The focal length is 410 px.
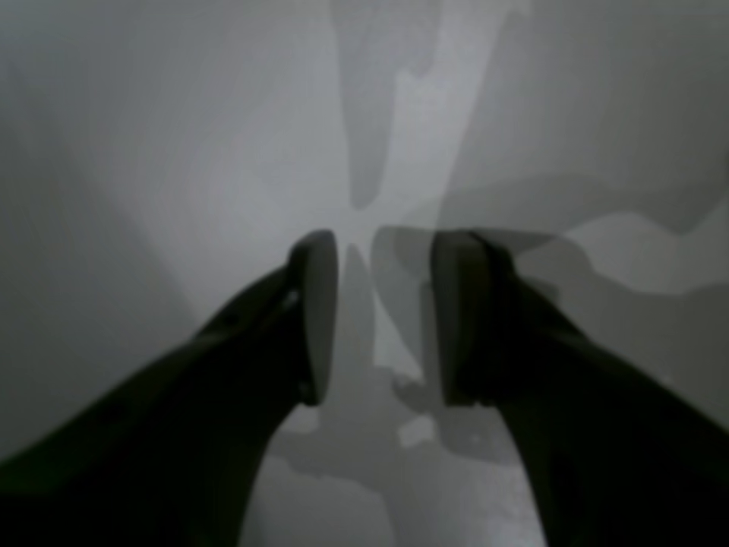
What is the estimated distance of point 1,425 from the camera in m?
0.28

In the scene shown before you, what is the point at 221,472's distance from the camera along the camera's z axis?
0.244 feet

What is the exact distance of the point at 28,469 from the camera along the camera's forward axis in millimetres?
52

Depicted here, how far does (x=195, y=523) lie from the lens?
69 millimetres

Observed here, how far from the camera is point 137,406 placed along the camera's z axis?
0.06 m

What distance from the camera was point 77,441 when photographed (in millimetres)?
57
